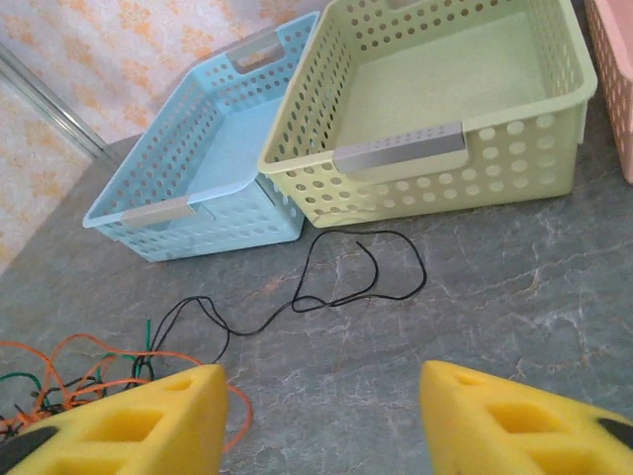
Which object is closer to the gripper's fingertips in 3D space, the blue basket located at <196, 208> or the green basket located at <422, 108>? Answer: blue basket
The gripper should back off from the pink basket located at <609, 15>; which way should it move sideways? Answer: left
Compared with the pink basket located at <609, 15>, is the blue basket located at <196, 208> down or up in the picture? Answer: down
